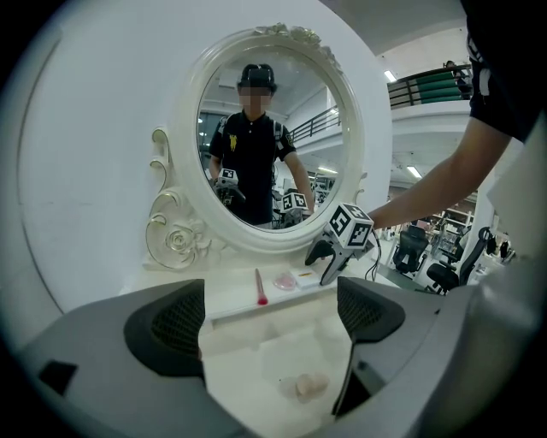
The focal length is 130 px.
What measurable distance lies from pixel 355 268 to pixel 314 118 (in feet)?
16.906

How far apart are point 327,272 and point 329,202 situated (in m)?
0.230

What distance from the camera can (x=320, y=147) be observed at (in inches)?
142.51

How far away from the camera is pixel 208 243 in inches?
11.06

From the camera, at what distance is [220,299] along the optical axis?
0.224 metres

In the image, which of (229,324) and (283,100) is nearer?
(229,324)

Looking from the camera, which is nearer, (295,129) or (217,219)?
(217,219)

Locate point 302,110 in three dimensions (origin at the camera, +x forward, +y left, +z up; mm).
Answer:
(4101, -1132, 4119)

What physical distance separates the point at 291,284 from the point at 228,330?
0.606ft

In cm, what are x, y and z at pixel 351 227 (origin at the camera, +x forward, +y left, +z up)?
(22.9, -15.4, -2.1)

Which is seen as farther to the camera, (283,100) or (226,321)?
(283,100)

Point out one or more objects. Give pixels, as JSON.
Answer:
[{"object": "pale puff", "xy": [306, 387]}]

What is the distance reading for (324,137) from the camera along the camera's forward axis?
130.85 inches

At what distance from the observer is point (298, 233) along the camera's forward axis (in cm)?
36.6

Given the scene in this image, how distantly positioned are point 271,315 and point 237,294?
0.125 m

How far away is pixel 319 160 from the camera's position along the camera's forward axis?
4318 millimetres

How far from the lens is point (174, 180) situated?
219mm

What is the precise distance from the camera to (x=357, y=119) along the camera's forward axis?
329 millimetres
